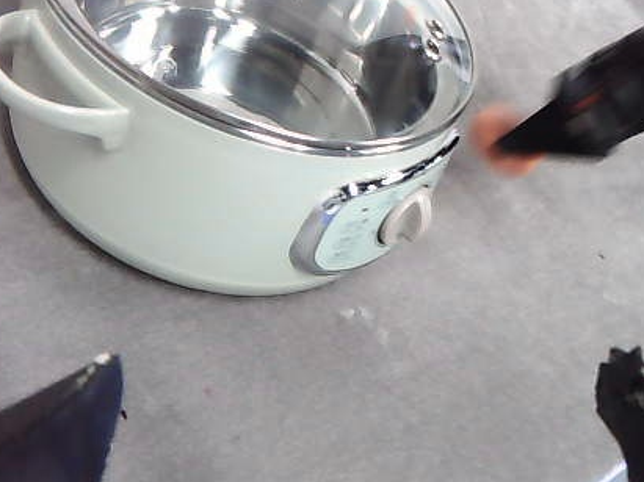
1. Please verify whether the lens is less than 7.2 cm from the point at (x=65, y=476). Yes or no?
No.
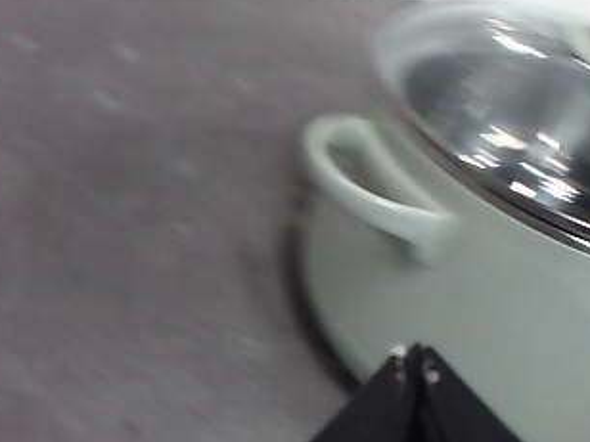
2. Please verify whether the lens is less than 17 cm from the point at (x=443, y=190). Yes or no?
No.
